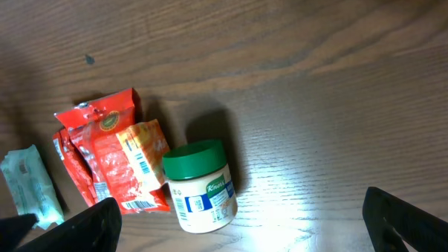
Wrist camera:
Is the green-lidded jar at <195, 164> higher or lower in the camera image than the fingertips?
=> higher
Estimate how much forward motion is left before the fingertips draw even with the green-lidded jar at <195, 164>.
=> 12.3 cm
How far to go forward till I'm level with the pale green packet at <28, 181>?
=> 22.0 cm
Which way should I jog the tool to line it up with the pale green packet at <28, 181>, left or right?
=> left
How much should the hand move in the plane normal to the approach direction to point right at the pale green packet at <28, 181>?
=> left 31.6 cm and down 15.7 cm
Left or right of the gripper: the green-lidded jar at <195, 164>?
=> left
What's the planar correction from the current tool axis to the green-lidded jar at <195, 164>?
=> left 3.9 cm and down 6.0 cm
